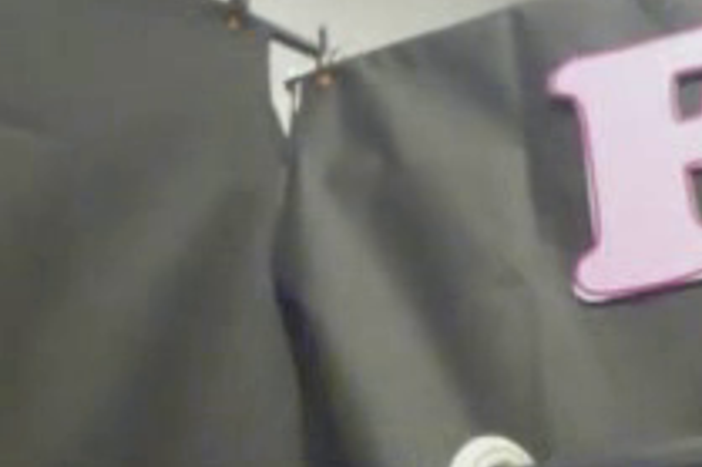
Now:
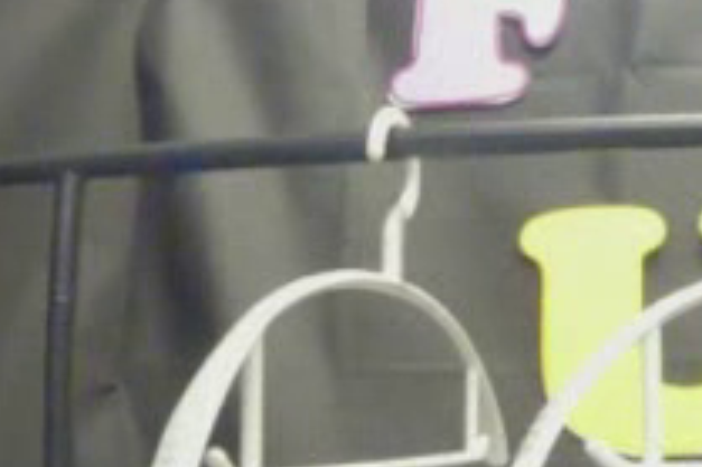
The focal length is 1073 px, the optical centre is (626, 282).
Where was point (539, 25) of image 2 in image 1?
out of view
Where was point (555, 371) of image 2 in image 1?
out of view
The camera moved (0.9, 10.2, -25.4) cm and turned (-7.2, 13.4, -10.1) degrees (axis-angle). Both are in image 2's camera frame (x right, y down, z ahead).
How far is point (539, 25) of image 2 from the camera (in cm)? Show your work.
In image 1: out of view, so can't triangulate
Depth by eye ≈ 133.6 cm
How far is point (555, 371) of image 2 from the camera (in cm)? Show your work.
In image 1: out of view, so can't triangulate
Depth by eye ≈ 118.8 cm
